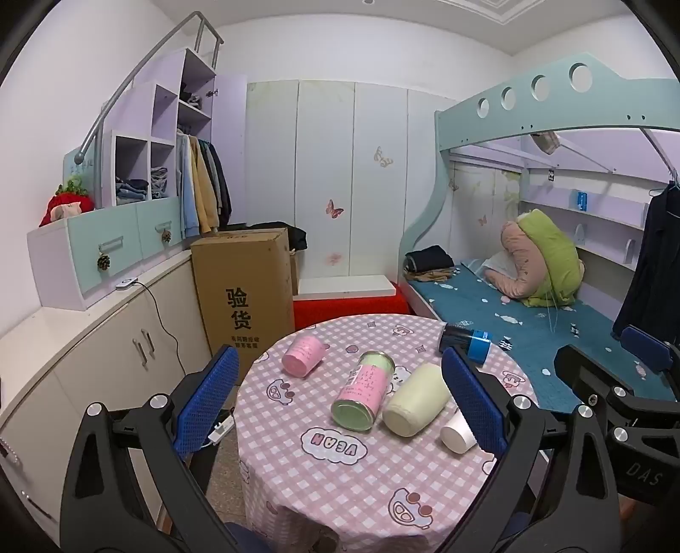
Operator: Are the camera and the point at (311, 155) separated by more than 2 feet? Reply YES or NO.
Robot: YES
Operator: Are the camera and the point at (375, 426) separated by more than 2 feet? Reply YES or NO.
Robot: NO
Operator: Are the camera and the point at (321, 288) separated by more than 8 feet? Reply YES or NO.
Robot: NO
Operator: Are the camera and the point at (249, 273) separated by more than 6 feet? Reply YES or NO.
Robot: NO
